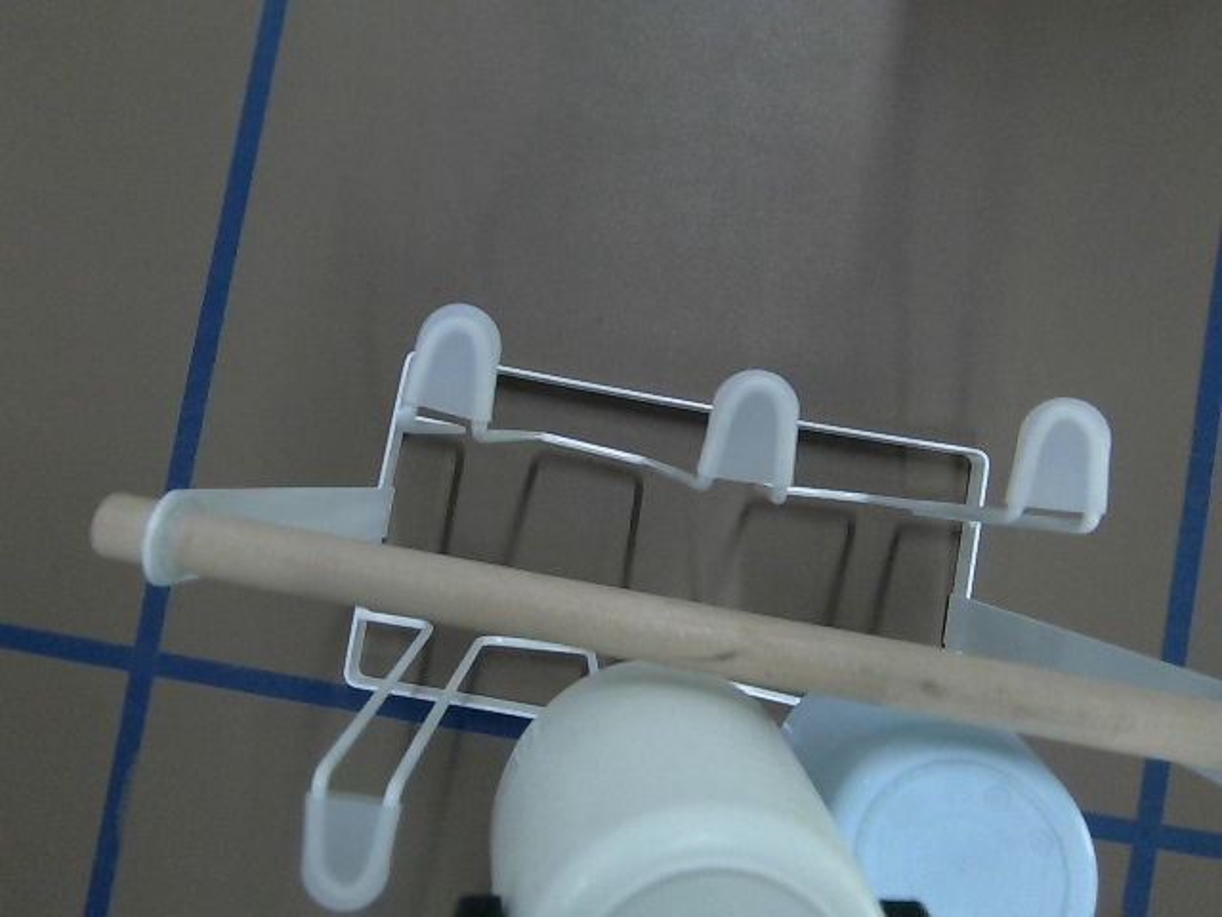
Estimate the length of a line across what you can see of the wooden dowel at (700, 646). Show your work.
Real size ≈ 1.2 cm
Edge pixels: (696, 668), (708, 607)
Apparent size = √((708 - 696)² + (668 - 607)²) = 62 px
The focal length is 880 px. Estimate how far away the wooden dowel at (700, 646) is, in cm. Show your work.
Distance from the camera = focal length · real size / apparent size = 880 · 1.2 / 62 = 17.0 cm
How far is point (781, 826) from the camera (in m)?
0.14
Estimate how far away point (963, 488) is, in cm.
34.9
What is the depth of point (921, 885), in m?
0.19
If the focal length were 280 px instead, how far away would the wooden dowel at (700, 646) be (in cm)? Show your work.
Distance from the camera = focal length · real size / apparent size = 280 · 1.2 / 62 = 5.4 cm
